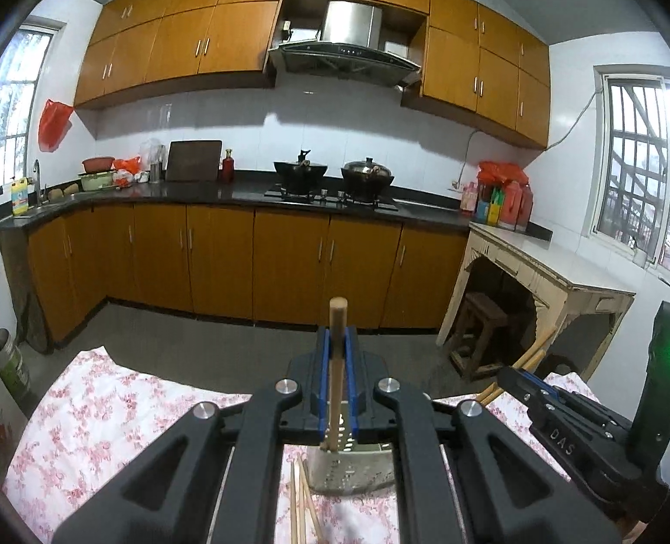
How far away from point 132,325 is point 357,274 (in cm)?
141.8

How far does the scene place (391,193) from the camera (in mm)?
1815

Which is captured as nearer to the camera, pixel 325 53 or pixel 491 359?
pixel 325 53

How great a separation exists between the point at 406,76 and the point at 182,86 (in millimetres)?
1453

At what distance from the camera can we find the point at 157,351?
45.41 inches

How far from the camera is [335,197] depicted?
1.432 metres

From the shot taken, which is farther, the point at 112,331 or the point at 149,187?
the point at 149,187

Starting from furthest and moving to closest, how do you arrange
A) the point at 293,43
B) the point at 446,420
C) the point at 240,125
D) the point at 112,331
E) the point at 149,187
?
the point at 240,125 > the point at 149,187 > the point at 112,331 > the point at 293,43 > the point at 446,420

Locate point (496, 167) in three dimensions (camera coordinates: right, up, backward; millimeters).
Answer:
(1238, 802, -1656)

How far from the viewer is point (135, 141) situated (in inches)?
57.53

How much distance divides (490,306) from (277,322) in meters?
1.194

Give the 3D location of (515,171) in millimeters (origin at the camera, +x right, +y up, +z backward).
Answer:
(1383, 766, -1597)

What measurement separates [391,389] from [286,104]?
1.887 m

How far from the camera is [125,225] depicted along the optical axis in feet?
3.904

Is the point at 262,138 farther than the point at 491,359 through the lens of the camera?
Yes

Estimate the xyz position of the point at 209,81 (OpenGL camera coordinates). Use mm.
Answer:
(-802, 1210, -1233)

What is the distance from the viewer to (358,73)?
4.391ft

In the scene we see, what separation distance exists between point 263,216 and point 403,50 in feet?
5.175

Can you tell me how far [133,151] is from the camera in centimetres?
148.6

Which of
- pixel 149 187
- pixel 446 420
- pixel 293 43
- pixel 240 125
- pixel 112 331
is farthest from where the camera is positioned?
pixel 240 125

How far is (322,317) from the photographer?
155.0 centimetres

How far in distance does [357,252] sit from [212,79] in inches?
55.41

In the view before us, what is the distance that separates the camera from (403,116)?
1605 millimetres
